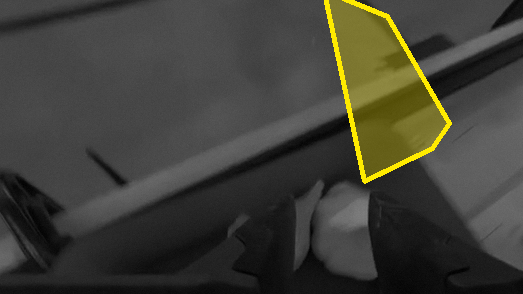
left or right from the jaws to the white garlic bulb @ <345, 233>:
right
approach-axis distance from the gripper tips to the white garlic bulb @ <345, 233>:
63 millimetres
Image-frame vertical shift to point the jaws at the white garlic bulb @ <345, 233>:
down
